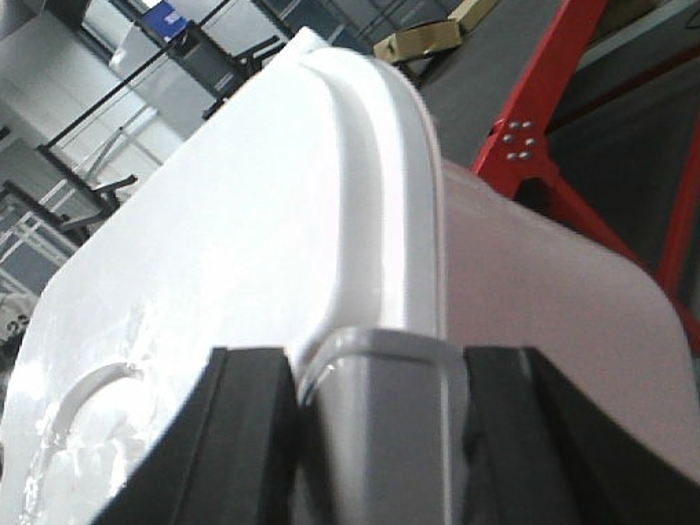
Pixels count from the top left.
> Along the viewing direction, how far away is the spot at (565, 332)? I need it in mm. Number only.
197
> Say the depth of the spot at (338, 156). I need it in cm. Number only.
14.5
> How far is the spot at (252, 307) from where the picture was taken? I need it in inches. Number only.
5.8
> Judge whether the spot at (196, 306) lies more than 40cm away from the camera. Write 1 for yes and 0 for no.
0
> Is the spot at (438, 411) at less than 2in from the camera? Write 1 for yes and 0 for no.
0
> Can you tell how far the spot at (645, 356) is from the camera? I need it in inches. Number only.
9.1
